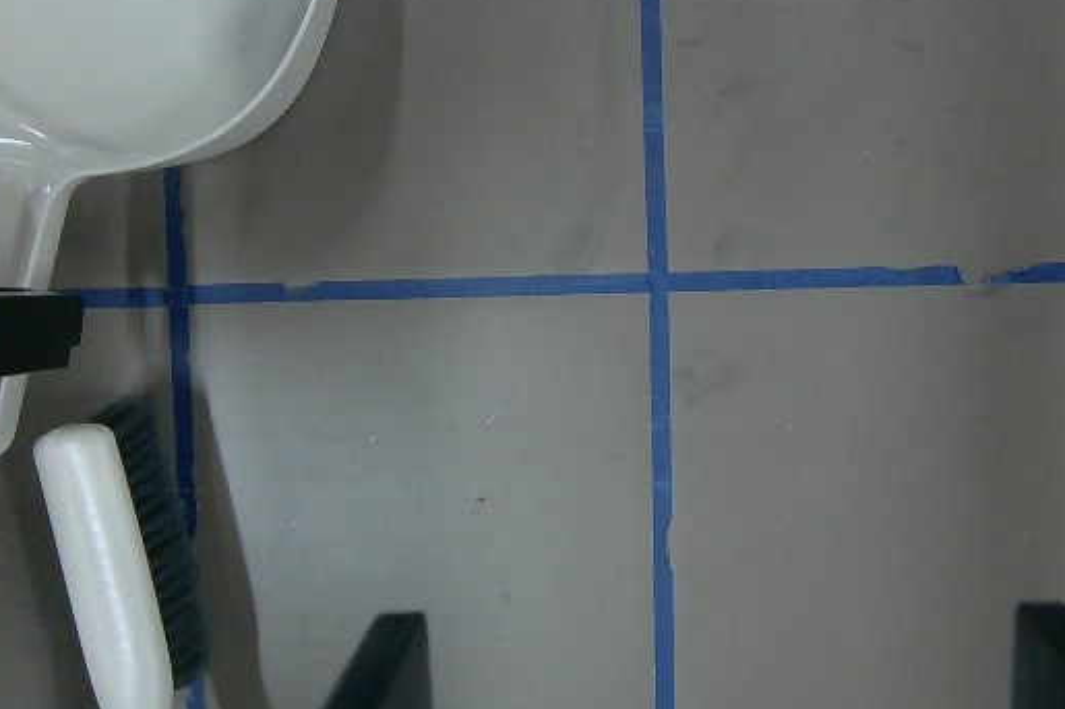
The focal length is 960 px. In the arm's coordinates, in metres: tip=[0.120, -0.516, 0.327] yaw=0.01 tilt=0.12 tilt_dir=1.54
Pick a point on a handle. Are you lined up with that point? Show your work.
Handle: pixel (85, 484)
Where the gripper would land: (675, 411)
Offset right in the picture ≈ -0.268 m
Offset up in the picture ≈ -0.019 m
Picture right, in the arm's axes = (cos(yaw), sin(yaw)) = (cos(0.01), sin(0.01)) = (1.000, 0.010)
Picture up, in the arm's axes = (-sin(yaw), cos(yaw)) = (-0.010, 1.000)
Move = offset right · picture right + offset up · picture up = -0.268 · (1.000, 0.010) + (-0.019) · (-0.010, 1.000) = (-0.268, -0.022) m
New position = tip + move = (0.120, -0.516) + (-0.268, -0.022) = (-0.148, -0.538) m
Distance to move = √((-0.268)² + (-0.022)²) = 0.269 m
Lined up (within 0.02 m)? 0.269 ≥ 0.02, so no
